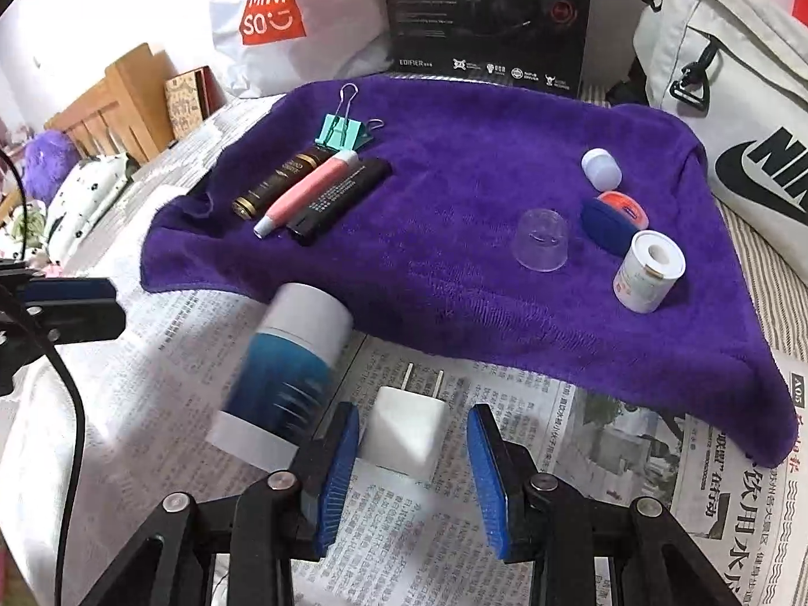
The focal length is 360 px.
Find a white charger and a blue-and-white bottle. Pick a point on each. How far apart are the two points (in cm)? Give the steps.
White charger: at (404, 429), depth ~ 11.5 cm
Blue-and-white bottle: at (285, 374), depth ~ 12.2 cm
Offset across the image ~ 4.6 cm
Depth offset = 12.2 - 11.5 = 0.7 cm
Distance = sqrt(offset across the image**2 + depth offset**2) = sqrt(4.6**2 + 0.7**2) = 4.7 cm
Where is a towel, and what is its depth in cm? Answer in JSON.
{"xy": [465, 205], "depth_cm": 20.2}
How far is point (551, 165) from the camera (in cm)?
21.9
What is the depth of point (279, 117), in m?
0.247
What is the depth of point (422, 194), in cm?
21.0
